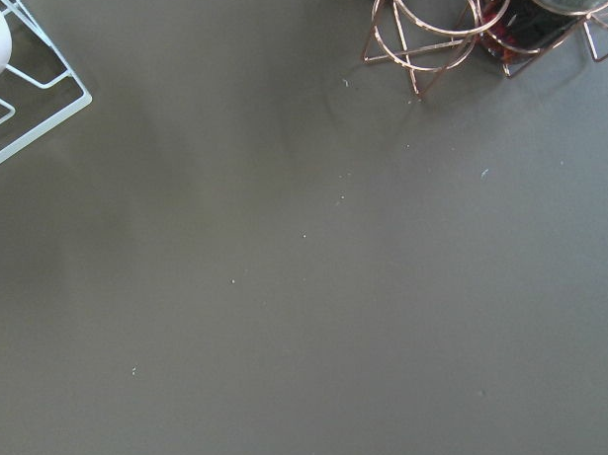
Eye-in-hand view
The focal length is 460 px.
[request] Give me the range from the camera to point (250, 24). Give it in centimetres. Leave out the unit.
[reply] 42.3
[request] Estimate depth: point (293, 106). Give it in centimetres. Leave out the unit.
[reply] 41.7
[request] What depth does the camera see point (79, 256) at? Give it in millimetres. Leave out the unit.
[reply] 395
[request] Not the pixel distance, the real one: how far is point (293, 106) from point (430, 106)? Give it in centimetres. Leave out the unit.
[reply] 12.6
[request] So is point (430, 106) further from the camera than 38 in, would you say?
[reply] no
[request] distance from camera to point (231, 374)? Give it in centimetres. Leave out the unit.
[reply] 39.1
